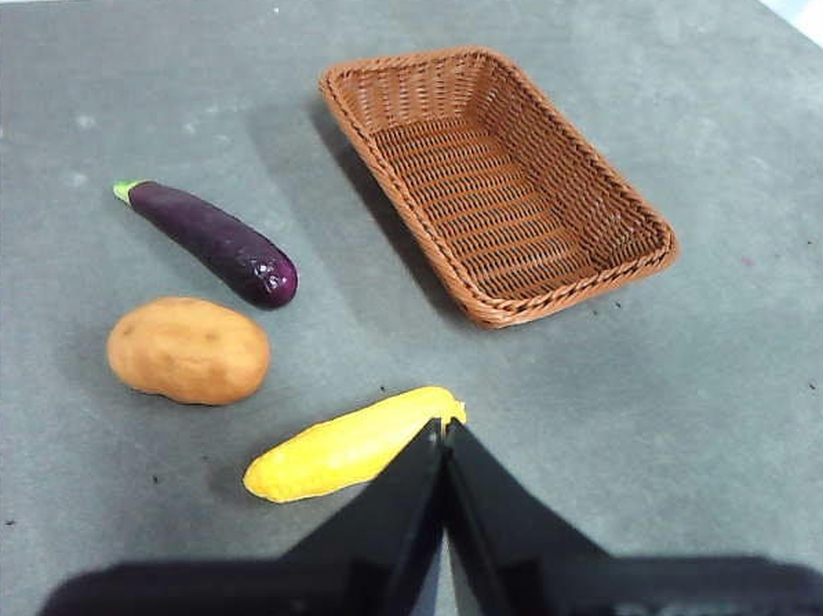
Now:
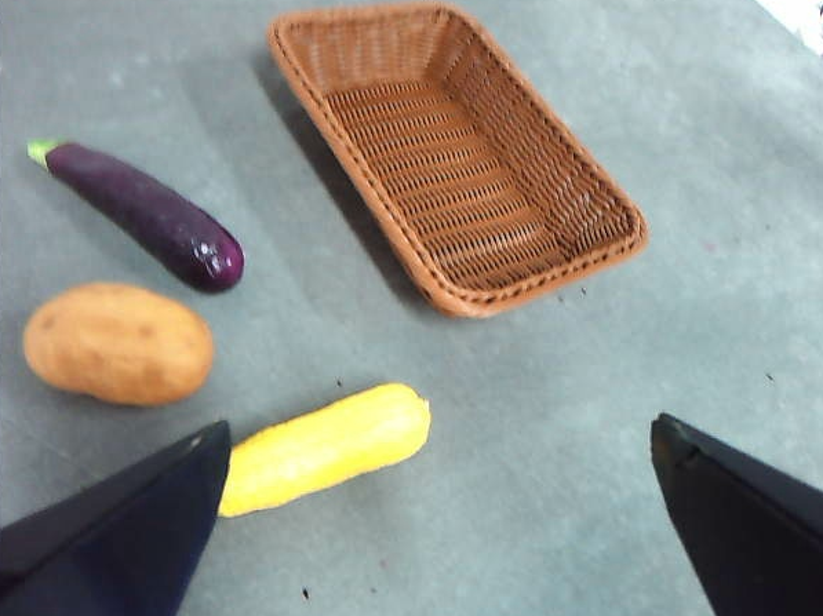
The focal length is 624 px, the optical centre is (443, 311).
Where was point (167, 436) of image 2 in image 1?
[228, 432]
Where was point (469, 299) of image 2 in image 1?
[501, 308]
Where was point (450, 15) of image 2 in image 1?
[486, 57]
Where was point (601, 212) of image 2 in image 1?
[633, 229]
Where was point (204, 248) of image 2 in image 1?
[263, 267]
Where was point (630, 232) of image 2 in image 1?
[660, 245]
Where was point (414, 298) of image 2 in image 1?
[453, 312]
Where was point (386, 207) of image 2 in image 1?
[424, 226]
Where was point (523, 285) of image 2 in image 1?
[553, 295]
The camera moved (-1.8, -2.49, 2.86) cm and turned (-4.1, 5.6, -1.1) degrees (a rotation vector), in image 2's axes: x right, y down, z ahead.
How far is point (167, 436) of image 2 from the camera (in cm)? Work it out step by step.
Same point in image 1: (228, 432)
Lens distortion: small
Without the rotation = (228, 432) rotated by (4.1, -5.6, 1.1) degrees = (158, 385)
Parallax in y = 385 - 436 = -51 px
Pixels from centre = 385 - 311 = 74 px
Depth = (focal length * move down - pixels from centre * move ahead) / parallax = (624 * (-2.49) - 74 * 2.86) / (-51) = (-1553.76 - 211.64) / (-51) = -1765.4 / (-51) = 34.6 cm
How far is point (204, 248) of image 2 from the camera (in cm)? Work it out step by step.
Same point in image 1: (263, 267)
Lens distortion: small
Without the rotation = (263, 267) rotated by (4.1, -5.6, 1.1) degrees = (194, 215)
Parallax in y = 215 - 248 = -33 px
Pixels from centre = 215 - 311 = -96 px
Depth = (focal length * move down - pixels from centre * move ahead) / parallax = (624 * (-2.49) - (-96) * 2.86) / (-33) = (-1553.76 - (-274.56)) / (-33) = -1279.2 / (-33) = 38.8 cm
